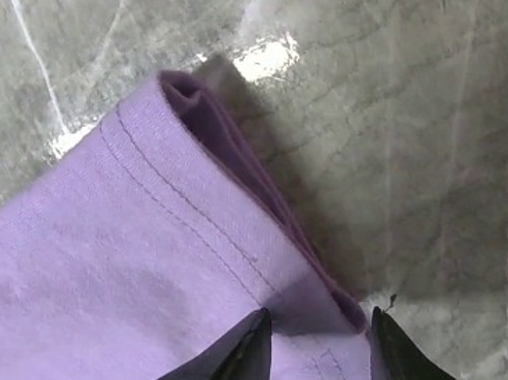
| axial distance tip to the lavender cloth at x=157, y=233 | 0.7 inches. |
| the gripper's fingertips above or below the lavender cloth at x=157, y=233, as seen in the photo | Below. |
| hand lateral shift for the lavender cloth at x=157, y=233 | Left by 1.7 inches. |
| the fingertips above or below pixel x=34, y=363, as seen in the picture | Above. |
